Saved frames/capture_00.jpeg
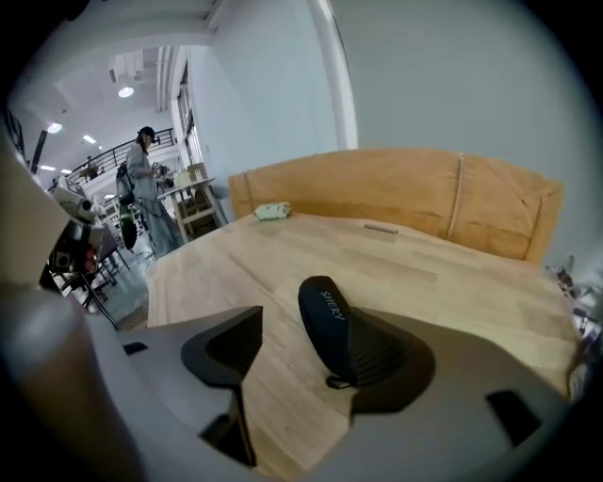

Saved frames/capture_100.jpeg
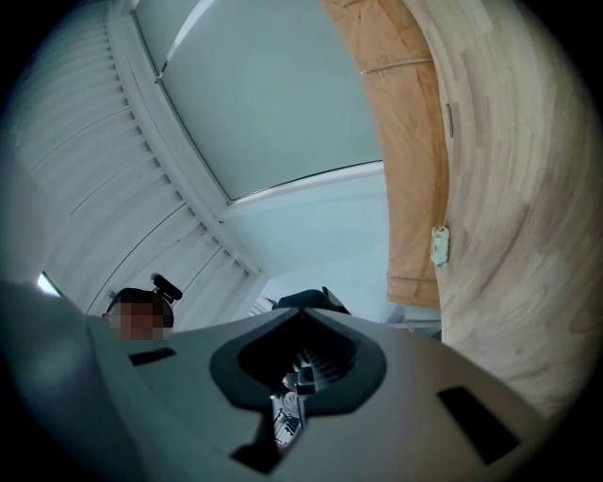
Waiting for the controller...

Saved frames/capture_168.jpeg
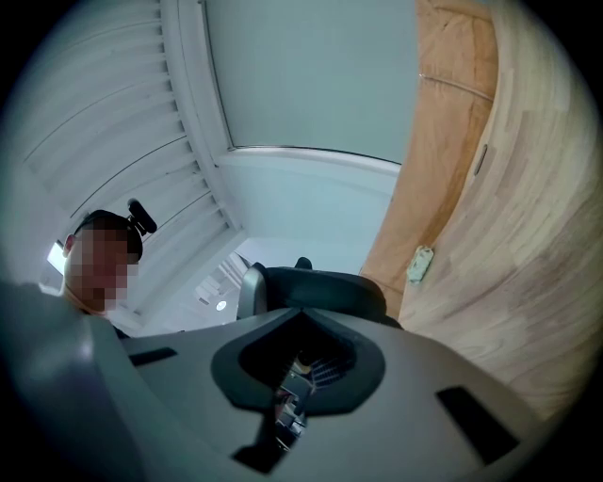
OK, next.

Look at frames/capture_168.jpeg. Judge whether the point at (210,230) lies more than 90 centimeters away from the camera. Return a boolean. true
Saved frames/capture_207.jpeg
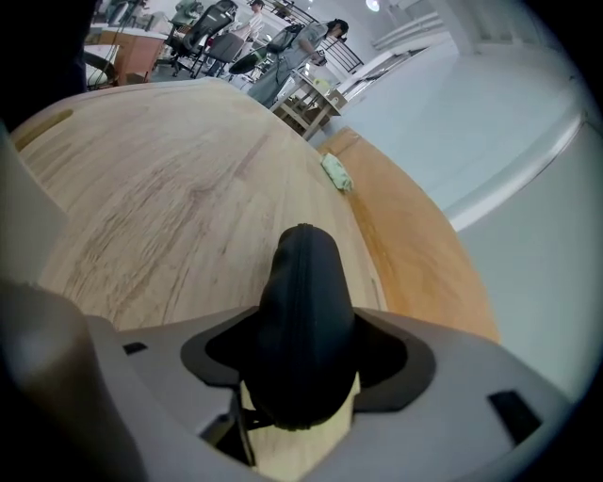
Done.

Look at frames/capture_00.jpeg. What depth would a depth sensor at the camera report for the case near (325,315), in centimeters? The camera is 14.1 centimeters from the case near (325,315).
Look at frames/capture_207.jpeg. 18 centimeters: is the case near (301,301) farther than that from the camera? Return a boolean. false
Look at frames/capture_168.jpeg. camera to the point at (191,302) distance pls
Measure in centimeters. 329.8 centimeters from the camera.
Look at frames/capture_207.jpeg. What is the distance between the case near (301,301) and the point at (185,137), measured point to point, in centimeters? Roughly 25.0 centimeters in a straight line.
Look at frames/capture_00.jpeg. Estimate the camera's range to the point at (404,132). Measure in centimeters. Roughly 41.9 centimeters.
